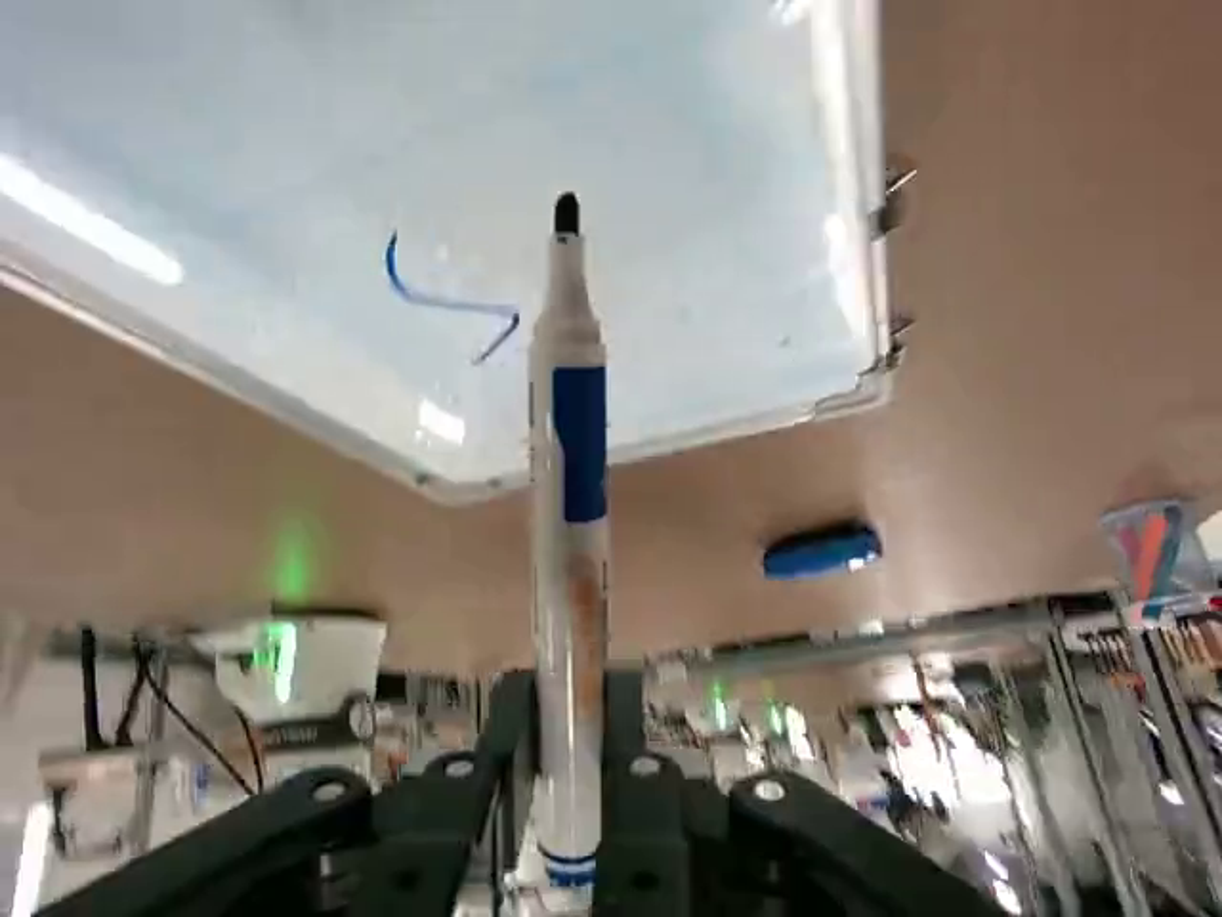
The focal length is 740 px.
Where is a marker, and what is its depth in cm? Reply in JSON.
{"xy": [569, 553], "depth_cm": 13.3}
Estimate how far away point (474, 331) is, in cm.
33.2
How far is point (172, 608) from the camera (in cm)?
74.9
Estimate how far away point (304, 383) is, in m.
0.36
